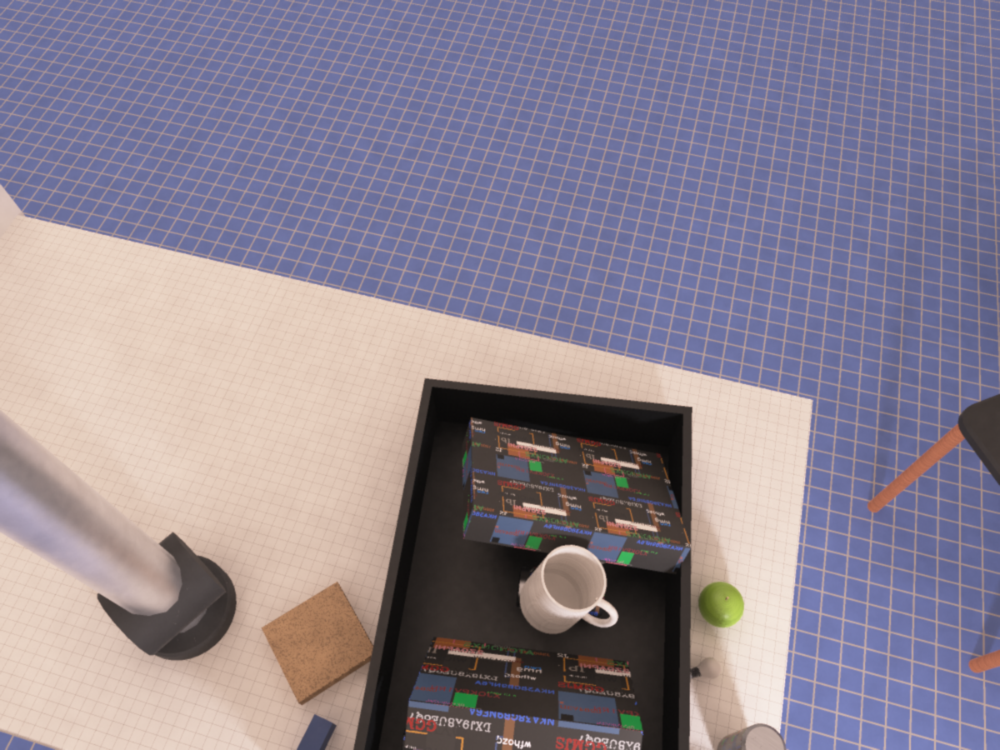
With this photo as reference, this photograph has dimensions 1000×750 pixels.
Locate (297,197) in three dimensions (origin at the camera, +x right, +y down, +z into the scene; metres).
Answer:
(-0.587, -0.514, 2.351)

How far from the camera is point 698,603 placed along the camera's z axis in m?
1.145

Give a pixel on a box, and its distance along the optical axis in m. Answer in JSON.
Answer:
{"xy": [520, 701], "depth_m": 0.956}

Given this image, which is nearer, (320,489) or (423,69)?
(320,489)

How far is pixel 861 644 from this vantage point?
68.46 inches

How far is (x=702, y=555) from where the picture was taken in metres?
1.208

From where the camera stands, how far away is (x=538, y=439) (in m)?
1.172

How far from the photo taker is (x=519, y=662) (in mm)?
1062

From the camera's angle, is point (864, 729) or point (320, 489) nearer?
point (320, 489)

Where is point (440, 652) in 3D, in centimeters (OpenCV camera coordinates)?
(-7.9, 36.6, 107.1)

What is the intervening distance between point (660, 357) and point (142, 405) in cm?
125.9

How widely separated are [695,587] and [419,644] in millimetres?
407

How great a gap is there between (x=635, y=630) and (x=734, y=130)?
1.811 meters

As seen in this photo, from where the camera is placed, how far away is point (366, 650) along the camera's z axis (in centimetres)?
111.9

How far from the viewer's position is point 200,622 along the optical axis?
1127mm

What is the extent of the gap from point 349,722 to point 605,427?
0.559m

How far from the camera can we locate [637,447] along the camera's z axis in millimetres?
1291

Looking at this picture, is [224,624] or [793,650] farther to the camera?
[793,650]
